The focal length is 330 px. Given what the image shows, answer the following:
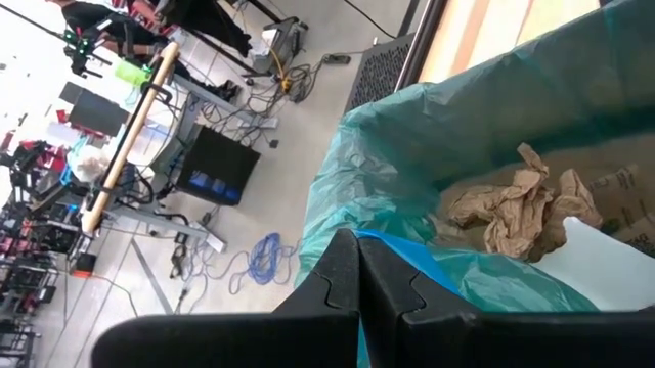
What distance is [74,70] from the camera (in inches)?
90.48

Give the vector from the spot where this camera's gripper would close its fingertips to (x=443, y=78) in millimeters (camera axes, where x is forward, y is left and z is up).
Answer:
(395, -163, 186)

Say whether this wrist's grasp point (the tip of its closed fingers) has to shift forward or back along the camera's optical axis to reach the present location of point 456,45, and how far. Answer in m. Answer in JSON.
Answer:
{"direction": "forward", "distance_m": 0.401}

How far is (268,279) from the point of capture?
193.6 cm

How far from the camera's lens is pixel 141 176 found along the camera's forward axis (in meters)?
2.306

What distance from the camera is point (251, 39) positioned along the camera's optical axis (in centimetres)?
314.7

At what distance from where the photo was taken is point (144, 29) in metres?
2.260

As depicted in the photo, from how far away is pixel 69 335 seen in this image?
4.430 meters

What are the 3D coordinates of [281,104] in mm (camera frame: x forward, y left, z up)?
(2675, 390, 668)

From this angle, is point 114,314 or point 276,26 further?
point 114,314

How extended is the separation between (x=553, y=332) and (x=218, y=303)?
2460 millimetres

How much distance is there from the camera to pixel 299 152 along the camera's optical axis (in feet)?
7.314

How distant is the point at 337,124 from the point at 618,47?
74.11 inches

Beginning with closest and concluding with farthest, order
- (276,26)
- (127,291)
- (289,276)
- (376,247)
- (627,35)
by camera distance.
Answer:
(376,247) → (627,35) → (289,276) → (276,26) → (127,291)

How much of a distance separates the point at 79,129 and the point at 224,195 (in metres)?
1.092

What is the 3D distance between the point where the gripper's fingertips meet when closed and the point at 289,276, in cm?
178.9

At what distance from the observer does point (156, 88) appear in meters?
1.995

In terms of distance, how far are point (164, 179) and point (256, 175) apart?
2.123 ft

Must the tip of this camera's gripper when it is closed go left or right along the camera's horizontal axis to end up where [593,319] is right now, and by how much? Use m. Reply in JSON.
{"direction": "right", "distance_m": 0.018}

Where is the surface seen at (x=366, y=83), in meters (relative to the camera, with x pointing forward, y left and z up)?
(0.972, -0.107, 0.306)

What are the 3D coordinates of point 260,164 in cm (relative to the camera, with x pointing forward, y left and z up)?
(255.8, 53.8, 18.1)

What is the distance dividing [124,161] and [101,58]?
80.4 centimetres

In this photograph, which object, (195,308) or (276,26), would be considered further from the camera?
(276,26)

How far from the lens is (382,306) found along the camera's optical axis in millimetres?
71

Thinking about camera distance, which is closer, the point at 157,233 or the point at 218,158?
the point at 218,158

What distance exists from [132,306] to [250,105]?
7.808ft

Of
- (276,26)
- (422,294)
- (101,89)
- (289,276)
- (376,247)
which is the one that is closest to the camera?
(422,294)
